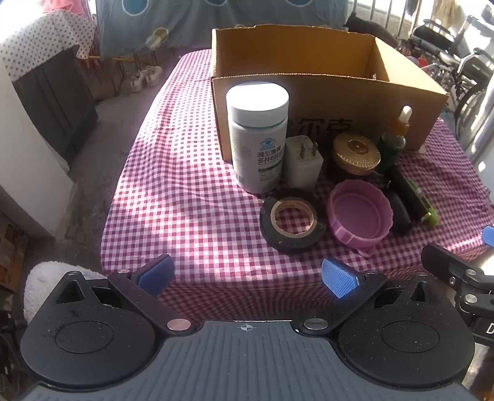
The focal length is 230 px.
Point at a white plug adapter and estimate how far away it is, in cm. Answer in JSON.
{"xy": [304, 163], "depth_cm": 20.4}
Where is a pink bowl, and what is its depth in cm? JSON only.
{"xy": [360, 216], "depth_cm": 21.6}
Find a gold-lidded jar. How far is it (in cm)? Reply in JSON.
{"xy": [355, 154], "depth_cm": 21.3}
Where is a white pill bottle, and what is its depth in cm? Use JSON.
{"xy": [258, 139], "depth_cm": 17.8}
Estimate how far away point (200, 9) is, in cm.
104.4
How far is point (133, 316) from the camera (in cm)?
6.0
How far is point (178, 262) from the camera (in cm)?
20.1
